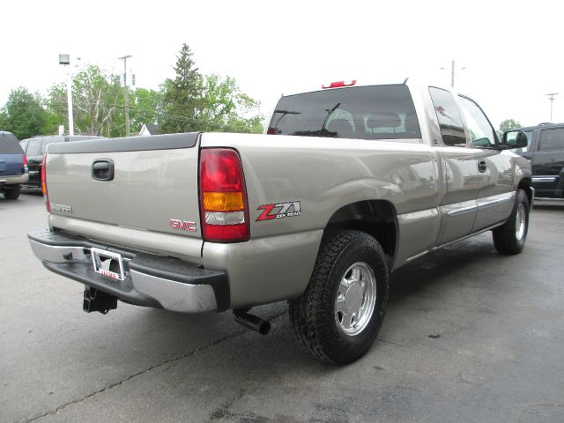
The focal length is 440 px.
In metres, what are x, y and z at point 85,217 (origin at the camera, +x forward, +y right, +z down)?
(2.79, -1.23, 0.04)

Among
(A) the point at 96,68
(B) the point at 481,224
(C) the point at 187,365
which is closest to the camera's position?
(C) the point at 187,365

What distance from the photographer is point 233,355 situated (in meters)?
2.90

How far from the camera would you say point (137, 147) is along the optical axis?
236 centimetres

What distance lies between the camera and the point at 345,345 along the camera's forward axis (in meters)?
2.60

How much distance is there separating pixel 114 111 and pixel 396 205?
6080cm

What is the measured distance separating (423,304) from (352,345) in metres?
1.40

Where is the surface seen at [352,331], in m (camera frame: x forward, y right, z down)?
(2.76, 0.44, 0.75)

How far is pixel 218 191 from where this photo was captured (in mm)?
2031

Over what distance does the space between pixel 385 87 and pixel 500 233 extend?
2779 mm

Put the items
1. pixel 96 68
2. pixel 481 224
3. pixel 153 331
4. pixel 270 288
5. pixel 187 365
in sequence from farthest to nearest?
1. pixel 96 68
2. pixel 481 224
3. pixel 153 331
4. pixel 187 365
5. pixel 270 288

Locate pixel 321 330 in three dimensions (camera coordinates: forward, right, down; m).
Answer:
(2.44, 0.22, 0.66)

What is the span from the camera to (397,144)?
10.0 ft

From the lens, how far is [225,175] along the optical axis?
203 centimetres

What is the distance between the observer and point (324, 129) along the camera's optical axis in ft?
12.8

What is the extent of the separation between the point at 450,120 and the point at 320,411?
2.78 m

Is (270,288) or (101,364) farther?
(101,364)

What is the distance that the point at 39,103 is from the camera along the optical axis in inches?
2457

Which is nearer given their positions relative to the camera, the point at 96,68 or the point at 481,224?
the point at 481,224

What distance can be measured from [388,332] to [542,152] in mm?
8409

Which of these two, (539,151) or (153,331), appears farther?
(539,151)

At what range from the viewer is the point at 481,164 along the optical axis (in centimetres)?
420

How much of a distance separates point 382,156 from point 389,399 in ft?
4.72
